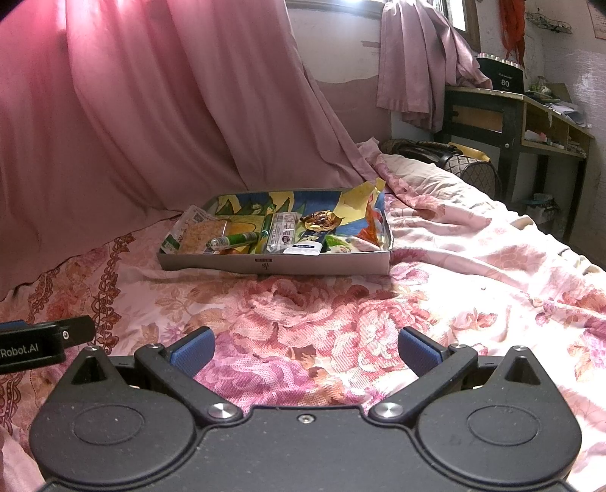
Of the flowered bedspread at column 341, row 302 and the wrapped bar at column 282, row 233, the camera is farther from the wrapped bar.
Relative to the camera, the tube-shaped snack at column 233, row 240 sits at a depth of forty-three centimetres.
The distance separating the shallow cardboard tray at column 273, row 262 and the tube-shaped snack at column 233, row 240 is roughly nine centimetres.
Between the shallow cardboard tray at column 273, row 262 and the cracker packet at column 202, row 235, the one that comes first in depth is the shallow cardboard tray.
Along the camera's viewing axis, the bag at column 447, row 155 is sixty-two centimetres out.
From the viewpoint of this photo, the desk at column 511, row 110 is fifty-seven centimetres away.
Along the viewing axis, the foil-wrapped sweet at column 320, row 220 lies beyond the flat sachet at column 303, row 248 by twelve centimetres.
Comparing the spot at column 368, row 373 with the draped curtain at column 151, row 113, the nearer to the camera is the spot at column 368, row 373.
